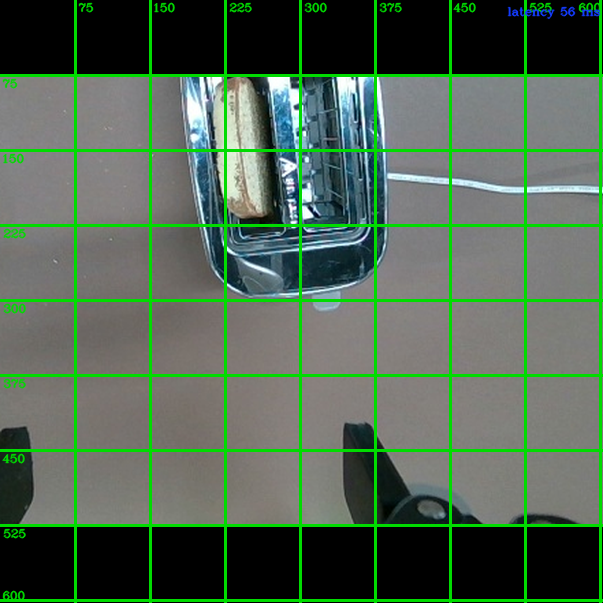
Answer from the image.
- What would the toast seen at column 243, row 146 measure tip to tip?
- The length of the toast seen at column 243, row 146 is about 10.7 centimeters.
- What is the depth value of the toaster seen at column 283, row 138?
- The z-distance from the camera to the toaster seen at column 283, row 138 is 41.5 centimeters.
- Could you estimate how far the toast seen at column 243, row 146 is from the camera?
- From where the picture was taken, the toast seen at column 243, row 146 is about 39.6 centimeters away.
